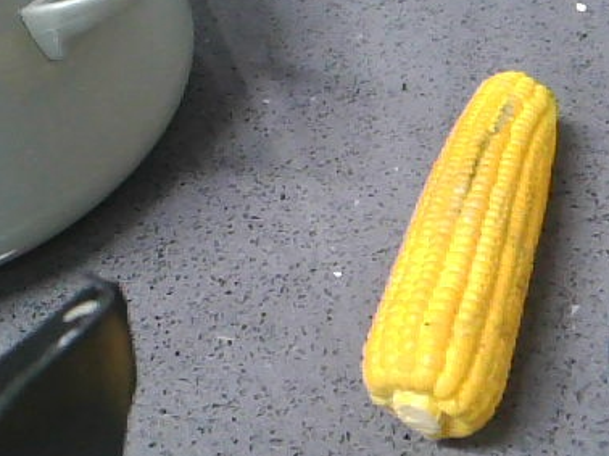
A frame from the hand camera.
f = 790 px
* **width of the corn located at (447, 321) in scene:** 4.7cm
